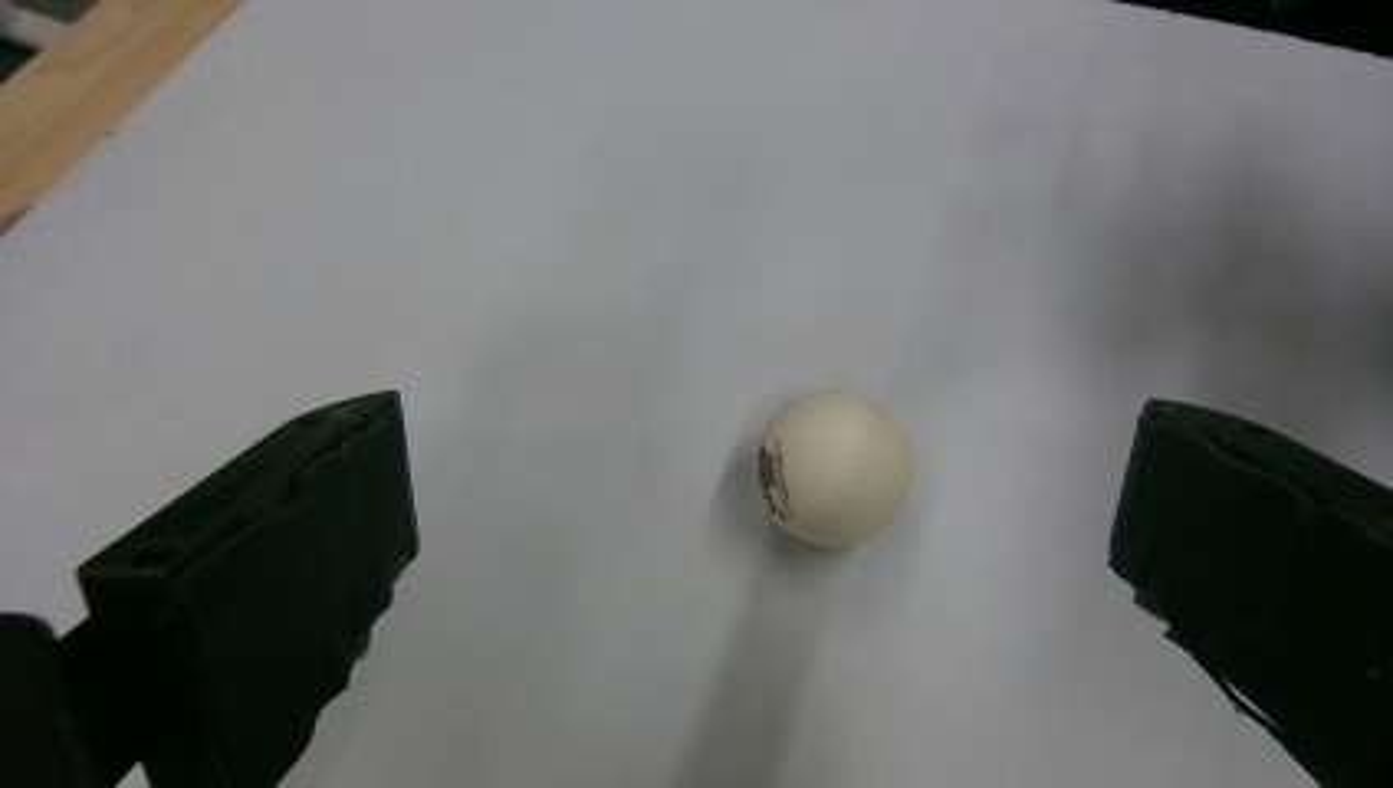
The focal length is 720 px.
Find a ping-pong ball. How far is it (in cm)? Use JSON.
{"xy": [832, 444], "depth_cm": 16.7}
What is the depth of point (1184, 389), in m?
0.216
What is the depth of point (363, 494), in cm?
7.7
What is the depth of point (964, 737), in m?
0.173
